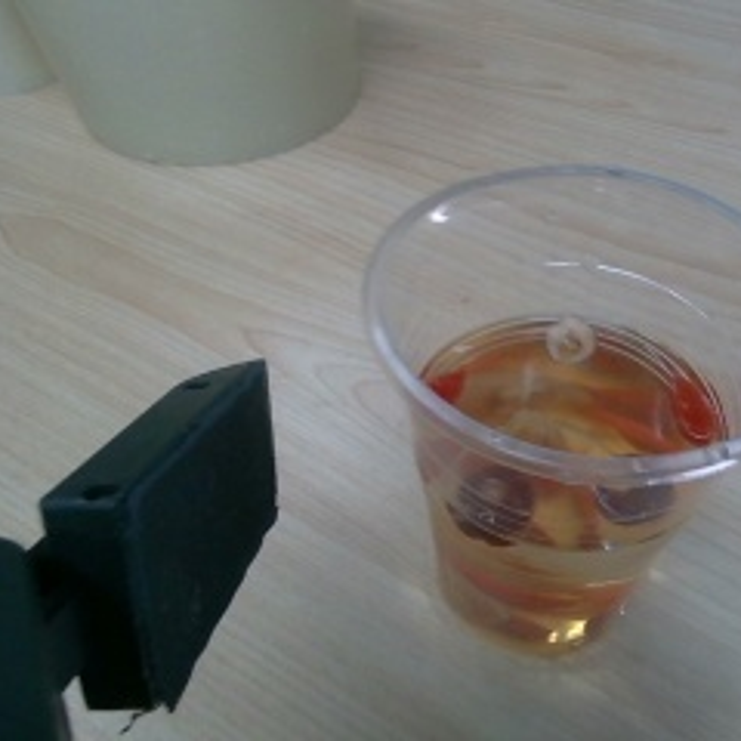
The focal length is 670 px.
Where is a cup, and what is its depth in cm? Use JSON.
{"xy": [205, 81], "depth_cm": 26.7}
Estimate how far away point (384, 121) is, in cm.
32.4
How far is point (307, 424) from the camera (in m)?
0.20
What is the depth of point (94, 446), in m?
0.19
